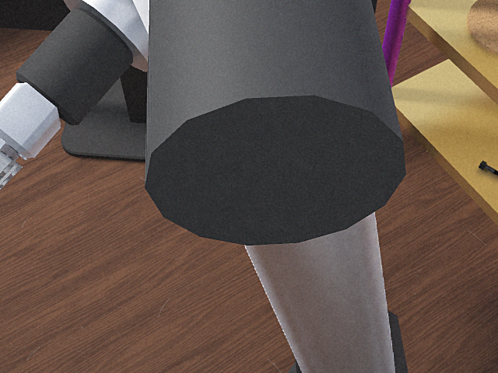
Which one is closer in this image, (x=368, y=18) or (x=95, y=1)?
(x=368, y=18)

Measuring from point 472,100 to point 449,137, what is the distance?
70 mm

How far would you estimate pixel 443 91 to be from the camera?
92.8 centimetres

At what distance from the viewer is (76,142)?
2.951 ft

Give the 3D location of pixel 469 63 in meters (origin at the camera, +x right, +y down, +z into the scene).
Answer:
(0.228, -0.127, 0.748)

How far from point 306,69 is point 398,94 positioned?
71.2 cm

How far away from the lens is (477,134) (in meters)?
0.89

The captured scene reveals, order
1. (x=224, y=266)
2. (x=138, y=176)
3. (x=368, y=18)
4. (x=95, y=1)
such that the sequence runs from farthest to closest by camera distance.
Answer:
1. (x=138, y=176)
2. (x=224, y=266)
3. (x=95, y=1)
4. (x=368, y=18)

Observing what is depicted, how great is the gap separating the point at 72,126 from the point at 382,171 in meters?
0.70

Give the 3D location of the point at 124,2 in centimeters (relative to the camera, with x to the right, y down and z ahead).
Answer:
(-7.7, -11.4, 44.7)

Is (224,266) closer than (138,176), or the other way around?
(224,266)

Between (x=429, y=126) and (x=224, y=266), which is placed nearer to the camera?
(x=224, y=266)

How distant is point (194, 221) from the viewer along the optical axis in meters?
0.29

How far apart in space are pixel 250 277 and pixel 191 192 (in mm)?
537

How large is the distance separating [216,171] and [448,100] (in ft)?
2.34

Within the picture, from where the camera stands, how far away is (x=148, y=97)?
0.951 ft

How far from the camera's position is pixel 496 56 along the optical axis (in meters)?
0.75

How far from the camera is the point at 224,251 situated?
2.697 feet

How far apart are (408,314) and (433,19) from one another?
0.32 metres

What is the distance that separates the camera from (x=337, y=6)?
267 mm

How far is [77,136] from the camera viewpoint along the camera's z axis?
0.91 meters

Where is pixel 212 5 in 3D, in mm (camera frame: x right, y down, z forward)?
(-13, -66, 264)

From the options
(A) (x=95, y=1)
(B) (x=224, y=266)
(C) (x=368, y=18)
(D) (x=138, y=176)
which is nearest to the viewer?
(C) (x=368, y=18)
